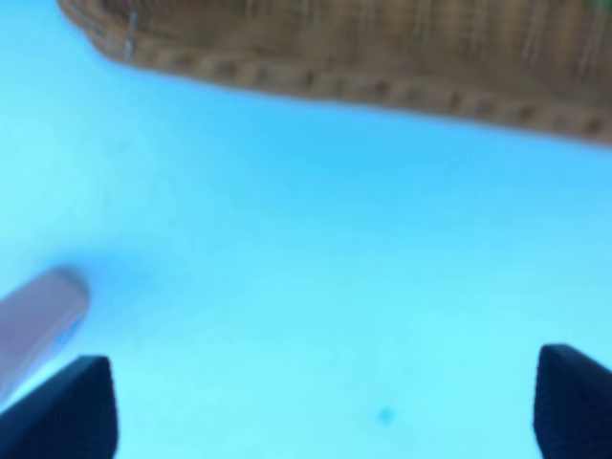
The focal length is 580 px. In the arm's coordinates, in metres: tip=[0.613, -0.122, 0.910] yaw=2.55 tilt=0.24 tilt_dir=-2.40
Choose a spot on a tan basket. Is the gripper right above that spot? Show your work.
Tan basket: pixel (526, 64)
Spot straight below the gripper: (282, 232)
Offset right in the image ≈ 0.103 m
Offset up in the image ≈ 0.079 m
Image right, in the arm's axes = (cos(yaw), sin(yaw)) = (cos(2.55), sin(2.55)) = (-0.830, 0.558)
Image up, in the arm's axes = (-sin(yaw), cos(yaw)) = (-0.558, -0.830)
Move = offset right · image right + offset up · image up = 0.103 · (-0.830, 0.558) + 0.079 · (-0.558, -0.830) = (-0.130, -0.008) m
New position = tip + move = (0.613, -0.122) + (-0.130, -0.008) = (0.483, -0.130) m
Length of the move = √((-0.130)² + (-0.008)²) = 0.130 m
Lined up (within 0.02 m)? 0.130 ≥ 0.02, so no
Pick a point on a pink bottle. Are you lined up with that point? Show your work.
Pink bottle: pixel (43, 315)
Spot straight below the gripper: (282, 232)
Offset right in the image ≈ -0.105 m
Offset up in the image ≈ -0.030 m
Image right, in the arm's axes = (cos(yaw), sin(yaw)) = (cos(2.55), sin(2.55)) = (-0.830, 0.558)
Image up, in the arm's axes = (-sin(yaw), cos(yaw)) = (-0.558, -0.830)
Move = offset right · image right + offset up · image up = -0.105 · (-0.830, 0.558) + (-0.030) · (-0.558, -0.830) = (0.104, -0.034) m
New position = tip + move = (0.613, -0.122) + (0.104, -0.034) = (0.717, -0.156) m
Length of the move = √(0.104² + (-0.034)²) = 0.109 m
Lined up (within 0.02 m)? 0.109 ≥ 0.02, so no
